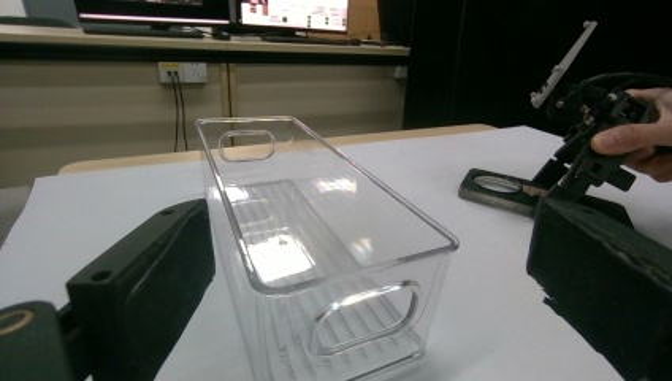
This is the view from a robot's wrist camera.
<question>Give a pixel on the bin, and its distance along the optical axis in centimeters.</question>
<answer>(317, 230), 29 cm</answer>
<question>Distance from camera to pixel (422, 281): does it exceed 36 cm? Answer yes or no.</question>
<answer>No.</answer>
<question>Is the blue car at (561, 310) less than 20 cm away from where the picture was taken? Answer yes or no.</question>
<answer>I can't answer that: there isn't a blue car in the photo.</answer>
